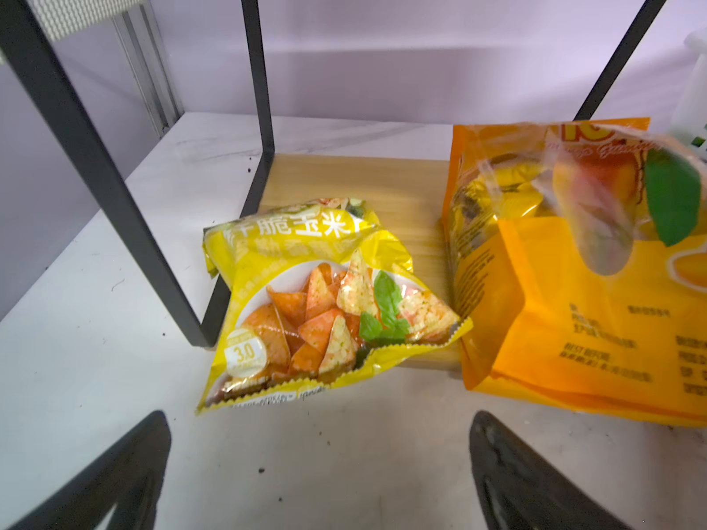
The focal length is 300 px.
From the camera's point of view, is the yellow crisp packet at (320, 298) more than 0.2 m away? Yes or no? No
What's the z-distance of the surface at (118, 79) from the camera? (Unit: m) 0.304 m
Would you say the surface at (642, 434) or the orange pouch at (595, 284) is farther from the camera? The surface at (642, 434)
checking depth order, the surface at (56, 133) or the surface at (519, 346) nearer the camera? The surface at (56, 133)
